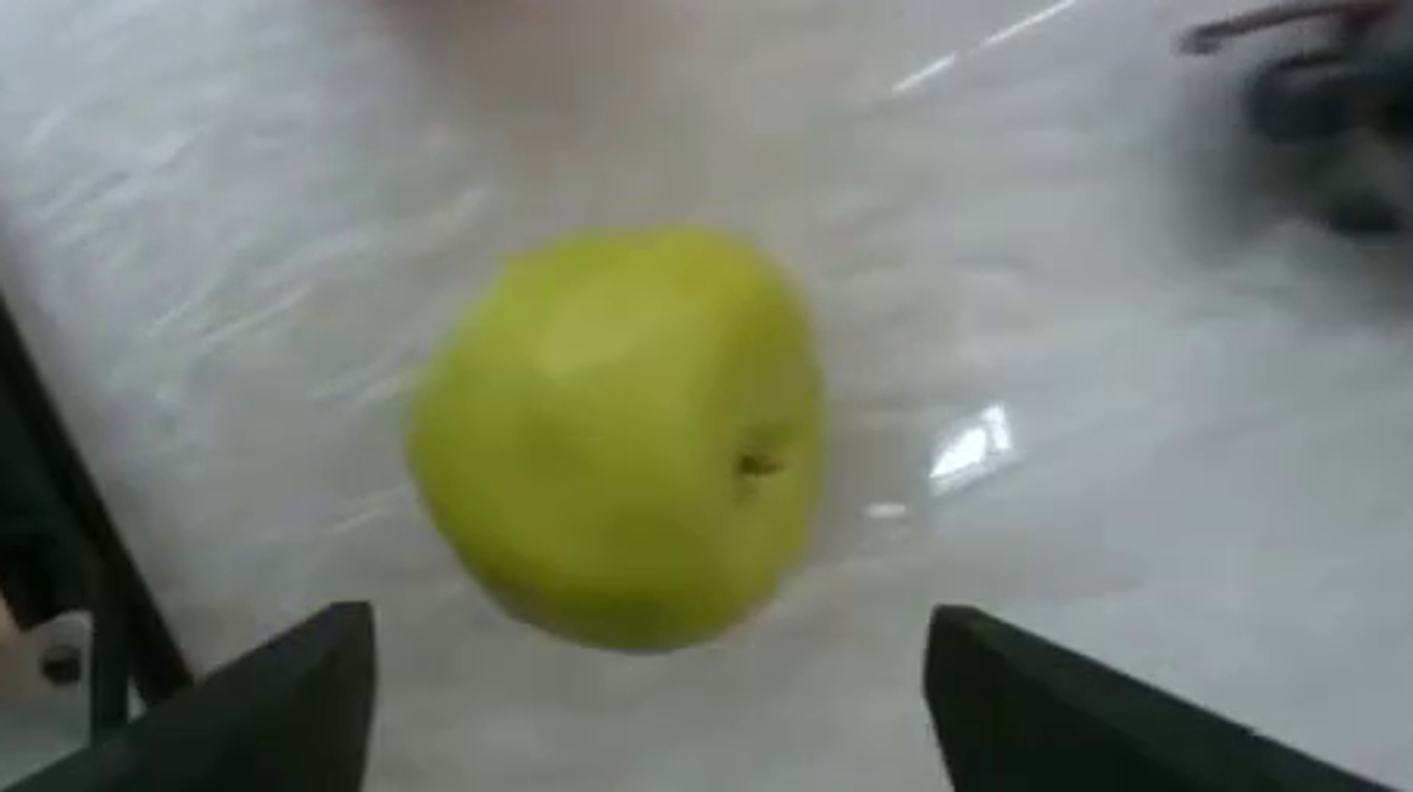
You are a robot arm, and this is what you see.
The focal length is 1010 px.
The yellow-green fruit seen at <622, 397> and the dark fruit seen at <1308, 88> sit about 141 mm from each other.
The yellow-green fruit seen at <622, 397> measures 72 mm across.
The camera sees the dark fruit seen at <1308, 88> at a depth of 181 mm.
